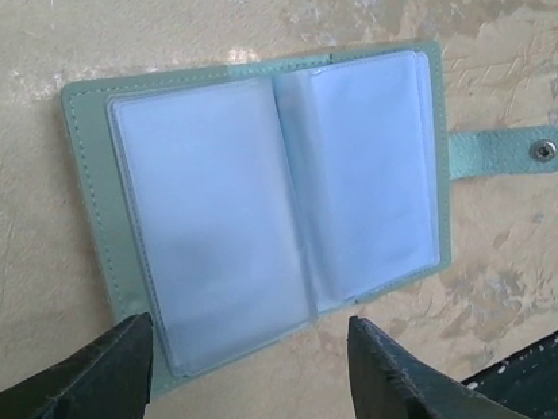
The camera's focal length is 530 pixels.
What's the depth to the spot at pixel column 237, row 64? Report lengths in centimetres.
Answer:
19.4 centimetres
What's the depth to the spot at pixel column 52, row 314? Report lengths in centimetres.
Answer:
17.1 centimetres
What's the depth to the spot at pixel column 370, row 177? Report lengths in centimetres.
Answer:
21.3 centimetres
What's the depth to the spot at pixel column 229, row 239? Report lengths in centimetres.
Answer:
18.5 centimetres
What's the depth to the spot at pixel column 527, row 185? Report lengths in centimetres.
Answer:
27.8 centimetres
What's the depth to the spot at pixel column 362, row 58? Report lengths in centimetres.
Answer:
20.4 centimetres
